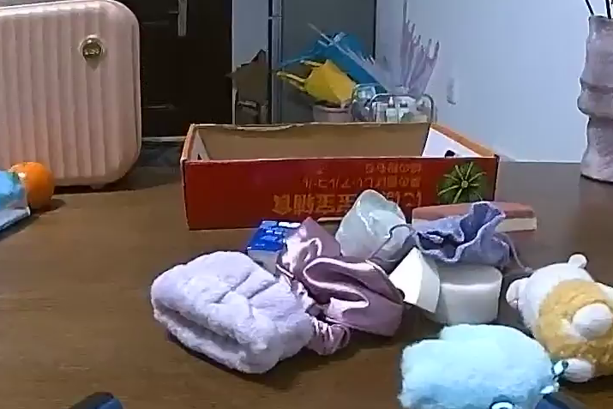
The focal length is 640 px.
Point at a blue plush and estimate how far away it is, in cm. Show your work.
Position in the image: (473, 374)
Opposite edges: (401, 375), (554, 375)
Size in pixels = 554 - 401 = 153 px
True size: about 8.3 cm
Depth = focal length * true size / size in pixels = 640 * 8.3 / 153 = 34.7 cm
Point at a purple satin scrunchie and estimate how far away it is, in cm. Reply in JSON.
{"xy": [345, 297], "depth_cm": 41.0}
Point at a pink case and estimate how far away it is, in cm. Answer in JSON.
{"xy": [35, 64], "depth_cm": 69.1}
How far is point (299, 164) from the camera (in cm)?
62.2
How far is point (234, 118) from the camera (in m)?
4.993
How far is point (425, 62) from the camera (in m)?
2.453
